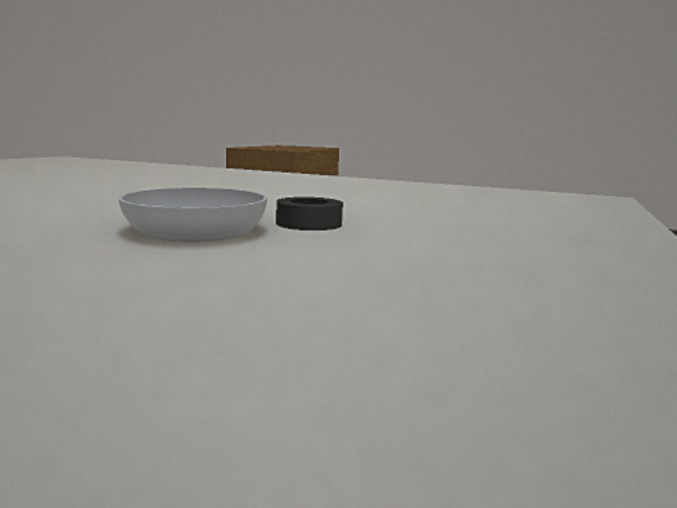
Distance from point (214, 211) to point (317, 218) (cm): 9.3
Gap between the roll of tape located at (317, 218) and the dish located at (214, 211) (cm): 1.3
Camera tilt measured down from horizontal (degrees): 14
